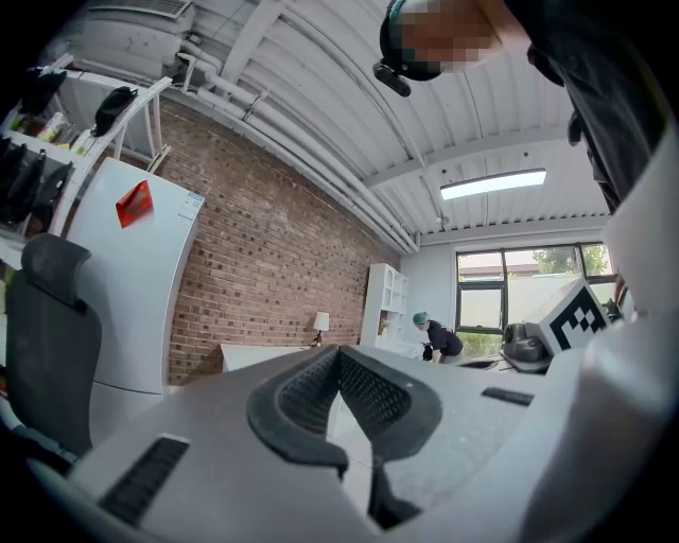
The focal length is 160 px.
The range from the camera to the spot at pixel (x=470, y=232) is 2.65 meters.
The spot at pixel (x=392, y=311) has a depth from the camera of 2.43 meters.
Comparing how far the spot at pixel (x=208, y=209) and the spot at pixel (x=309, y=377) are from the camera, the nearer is the spot at pixel (x=309, y=377).
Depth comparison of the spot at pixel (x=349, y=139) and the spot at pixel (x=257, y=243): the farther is the spot at pixel (x=349, y=139).
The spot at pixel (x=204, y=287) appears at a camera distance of 0.95 meters.
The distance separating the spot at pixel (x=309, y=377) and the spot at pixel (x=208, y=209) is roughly 1.42 meters.
